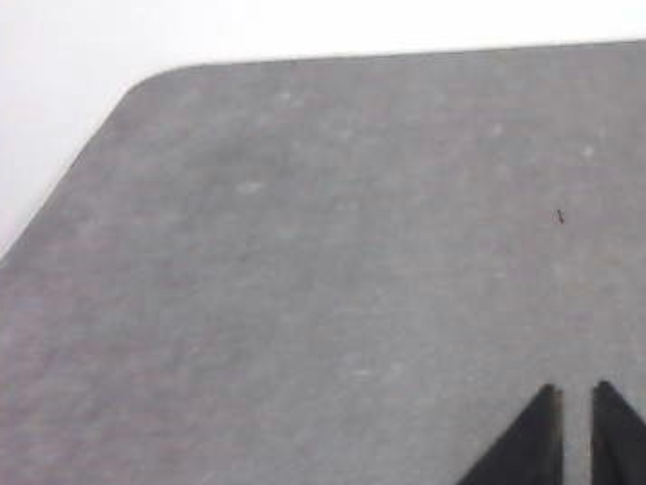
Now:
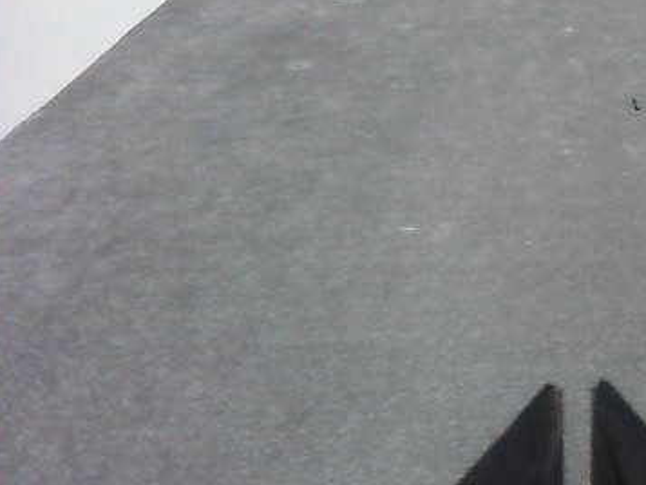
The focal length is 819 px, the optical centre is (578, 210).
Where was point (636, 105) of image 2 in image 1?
[560, 217]
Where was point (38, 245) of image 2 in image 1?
[29, 414]
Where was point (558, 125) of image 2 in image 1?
[492, 245]
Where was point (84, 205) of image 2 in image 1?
[64, 366]
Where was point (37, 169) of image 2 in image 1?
[13, 327]
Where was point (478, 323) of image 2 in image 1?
[432, 470]
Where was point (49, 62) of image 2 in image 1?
out of view
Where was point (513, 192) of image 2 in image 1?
[455, 324]
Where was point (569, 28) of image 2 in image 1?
[497, 128]
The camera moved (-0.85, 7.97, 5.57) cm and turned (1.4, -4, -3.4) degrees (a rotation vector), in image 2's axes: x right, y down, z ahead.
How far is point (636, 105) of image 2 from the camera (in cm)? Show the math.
Same point in image 1: (560, 217)
Lens distortion: small
With the camera's turn undone = (560, 217) rotated by (-1.4, 4, 3.4) degrees = (616, 238)
Shift in y = 238 - 105 = 133 px
Pixels from centre = 238 - 210 = 28 px
Depth = (focal length · move down - pixels from centre · move ahead) / shift = (819 · 7.97 - 28 · 5.57) / 133 = (6527.43 - 155.96) / 133 = 6371.47 / 133 = 47.9 cm
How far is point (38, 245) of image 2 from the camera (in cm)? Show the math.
Same point in image 1: (29, 414)
Lens distortion: small
With the camera's turn undone = (29, 414) rotated by (-1.4, 4, 3.4) degrees = (94, 396)
Shift in y = 396 - 245 = 151 px
Pixels from centre = 396 - 210 = 186 px
Depth = (focal length · move down - pixels from centre · move ahead) / shift = (819 · 7.97 - 186 · 5.57) / 151 = (6527.43 - 1036.02) / 151 = 5491.41 / 151 = 36.4 cm
